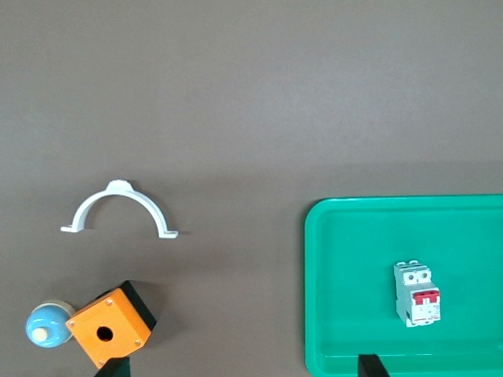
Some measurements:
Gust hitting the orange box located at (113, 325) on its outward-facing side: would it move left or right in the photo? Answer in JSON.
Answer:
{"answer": "right"}
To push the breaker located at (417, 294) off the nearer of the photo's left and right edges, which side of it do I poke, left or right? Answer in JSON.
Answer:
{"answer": "left"}
